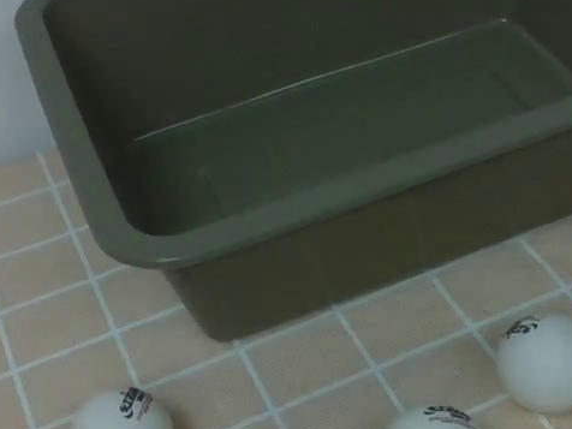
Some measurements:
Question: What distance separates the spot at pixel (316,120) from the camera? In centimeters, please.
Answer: 60.3

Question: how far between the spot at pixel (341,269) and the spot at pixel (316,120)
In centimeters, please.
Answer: 14.8

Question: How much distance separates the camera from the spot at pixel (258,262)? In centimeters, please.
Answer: 44.5

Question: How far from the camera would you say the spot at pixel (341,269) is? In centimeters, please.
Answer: 47.7

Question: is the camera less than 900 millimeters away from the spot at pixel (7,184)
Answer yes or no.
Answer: Yes

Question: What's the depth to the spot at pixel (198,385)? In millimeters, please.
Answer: 478

